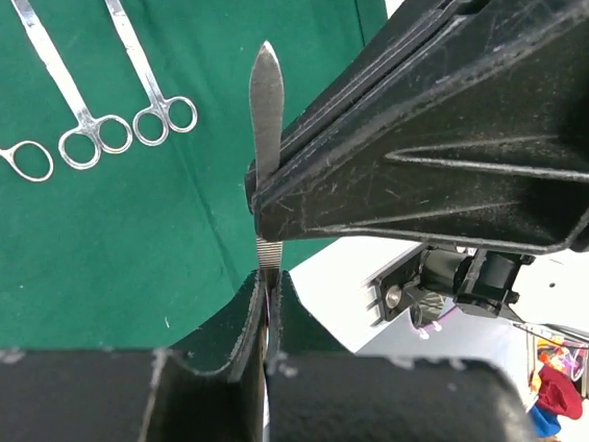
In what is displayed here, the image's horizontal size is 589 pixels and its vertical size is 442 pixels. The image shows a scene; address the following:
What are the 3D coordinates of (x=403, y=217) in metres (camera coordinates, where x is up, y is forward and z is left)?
(0.001, 0.108, -0.029)

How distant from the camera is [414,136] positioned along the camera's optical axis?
89 mm

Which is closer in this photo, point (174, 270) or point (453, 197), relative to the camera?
point (453, 197)

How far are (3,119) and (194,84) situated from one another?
0.458 ft

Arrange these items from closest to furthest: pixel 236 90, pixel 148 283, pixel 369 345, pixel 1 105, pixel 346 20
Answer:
1. pixel 1 105
2. pixel 148 283
3. pixel 236 90
4. pixel 346 20
5. pixel 369 345

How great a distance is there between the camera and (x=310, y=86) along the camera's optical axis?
1.358ft

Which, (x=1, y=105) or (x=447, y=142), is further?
(x=1, y=105)

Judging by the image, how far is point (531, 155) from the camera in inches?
3.77

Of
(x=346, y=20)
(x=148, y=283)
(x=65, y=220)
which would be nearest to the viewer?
(x=65, y=220)

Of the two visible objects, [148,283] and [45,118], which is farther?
[148,283]

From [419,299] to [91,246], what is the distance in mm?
427

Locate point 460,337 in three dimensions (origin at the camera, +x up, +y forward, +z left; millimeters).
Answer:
(-195, 683, -278)

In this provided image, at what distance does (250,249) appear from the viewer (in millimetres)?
399

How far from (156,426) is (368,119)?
7.2 cm

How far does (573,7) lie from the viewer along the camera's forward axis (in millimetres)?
69

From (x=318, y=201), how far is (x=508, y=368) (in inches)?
35.18

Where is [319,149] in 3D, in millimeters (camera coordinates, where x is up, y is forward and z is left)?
(16, 94, -6)

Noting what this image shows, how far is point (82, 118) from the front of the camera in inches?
11.55

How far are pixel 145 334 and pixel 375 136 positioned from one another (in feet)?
1.041

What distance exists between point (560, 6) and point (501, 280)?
444 millimetres

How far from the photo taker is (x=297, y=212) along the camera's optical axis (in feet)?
0.330

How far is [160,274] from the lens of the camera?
346mm

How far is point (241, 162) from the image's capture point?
378mm
